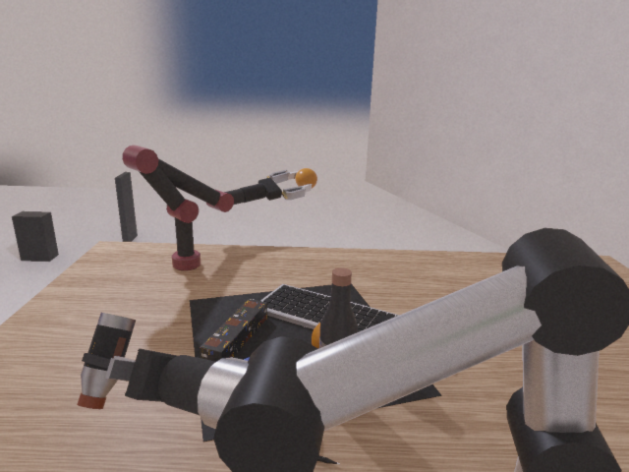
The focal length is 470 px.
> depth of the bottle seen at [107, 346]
I'd estimate 558mm.
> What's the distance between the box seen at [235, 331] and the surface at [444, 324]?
Estimated: 563mm.
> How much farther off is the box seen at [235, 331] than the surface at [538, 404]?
Looks like 424mm.
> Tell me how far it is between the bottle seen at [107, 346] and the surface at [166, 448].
~214mm
